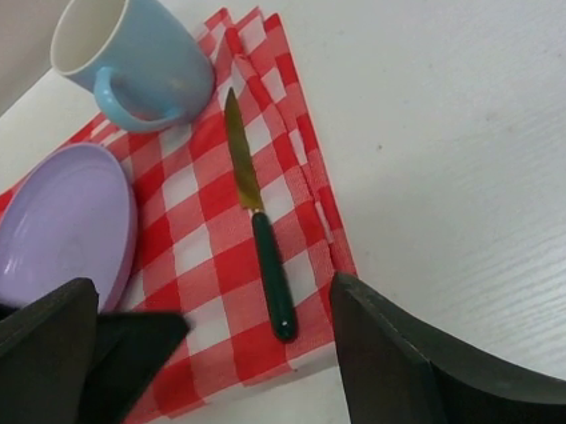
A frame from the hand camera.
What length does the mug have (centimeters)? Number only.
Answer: 12.1
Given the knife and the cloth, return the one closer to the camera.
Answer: knife
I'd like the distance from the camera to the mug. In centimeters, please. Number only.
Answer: 33.0
